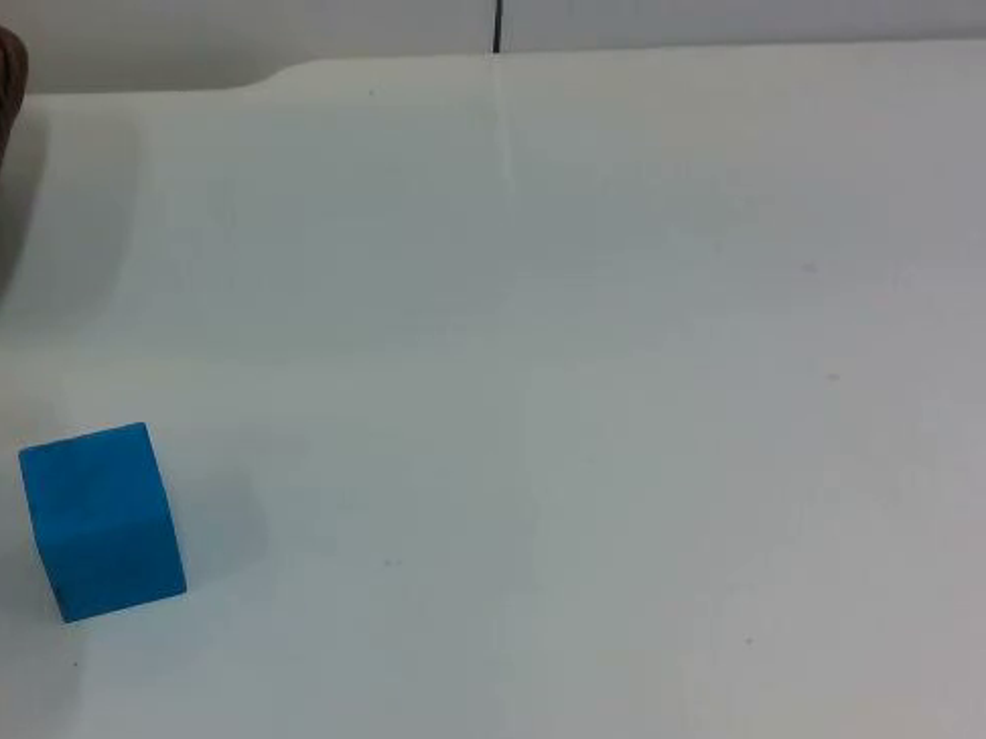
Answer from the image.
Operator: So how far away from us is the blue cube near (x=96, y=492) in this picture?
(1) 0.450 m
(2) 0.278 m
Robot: 1
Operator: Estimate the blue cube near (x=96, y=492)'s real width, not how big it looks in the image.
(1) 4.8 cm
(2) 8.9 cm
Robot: 1
